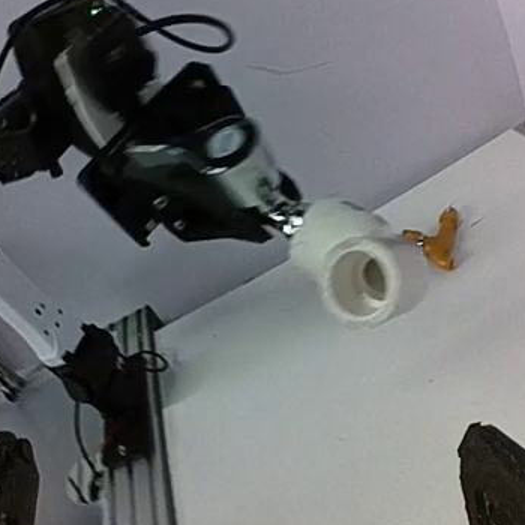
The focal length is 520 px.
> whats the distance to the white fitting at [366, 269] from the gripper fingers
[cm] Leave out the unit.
11.4
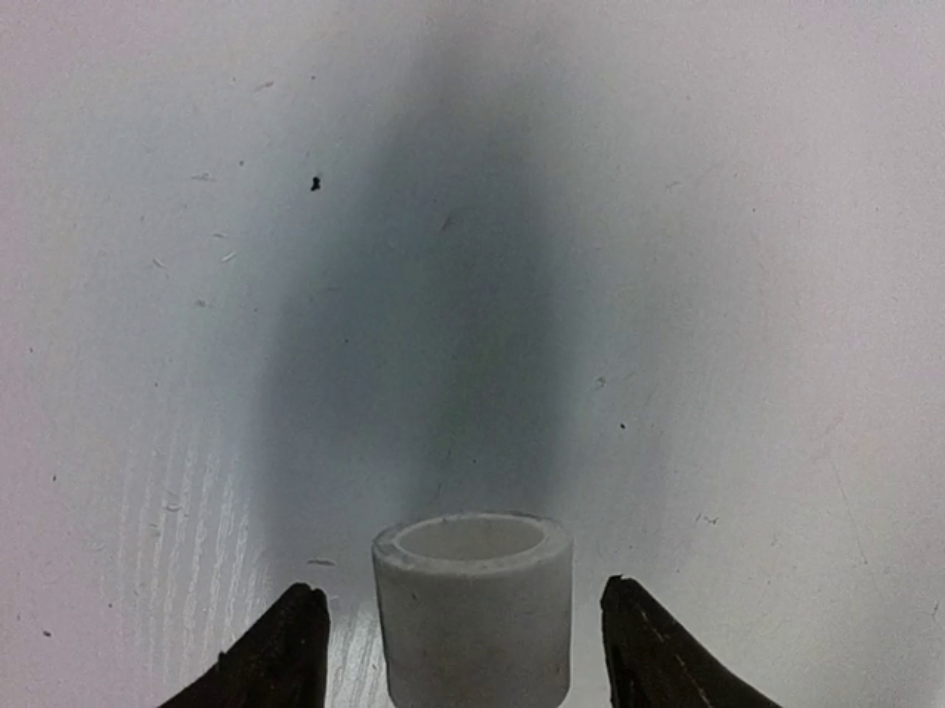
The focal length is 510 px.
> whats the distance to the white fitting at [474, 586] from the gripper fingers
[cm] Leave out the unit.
3.3
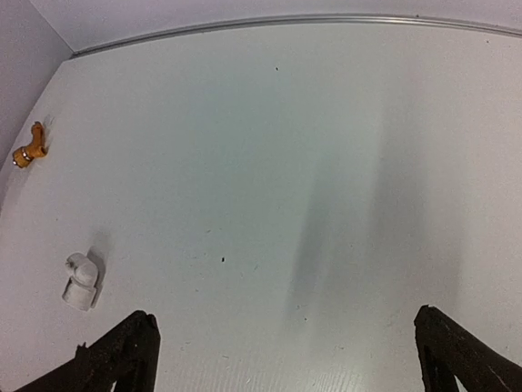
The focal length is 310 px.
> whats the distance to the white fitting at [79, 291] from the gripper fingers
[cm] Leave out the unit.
33.3
